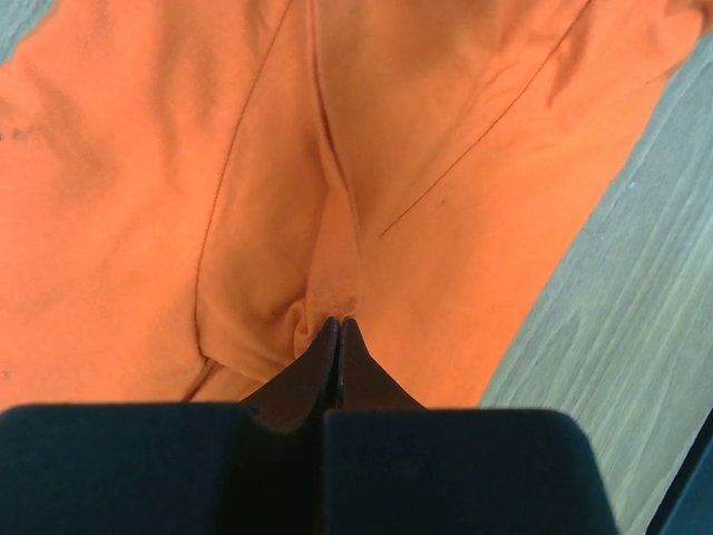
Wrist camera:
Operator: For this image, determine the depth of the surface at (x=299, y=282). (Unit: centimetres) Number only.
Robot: 15.9
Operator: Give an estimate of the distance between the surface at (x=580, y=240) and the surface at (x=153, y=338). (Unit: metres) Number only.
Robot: 0.190
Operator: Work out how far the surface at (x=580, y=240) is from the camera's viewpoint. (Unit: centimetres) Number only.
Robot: 20.7
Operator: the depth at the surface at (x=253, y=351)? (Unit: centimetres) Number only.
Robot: 15.2
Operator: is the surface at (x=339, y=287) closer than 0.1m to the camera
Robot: Nope
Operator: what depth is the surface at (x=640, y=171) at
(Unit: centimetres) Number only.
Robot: 21.4
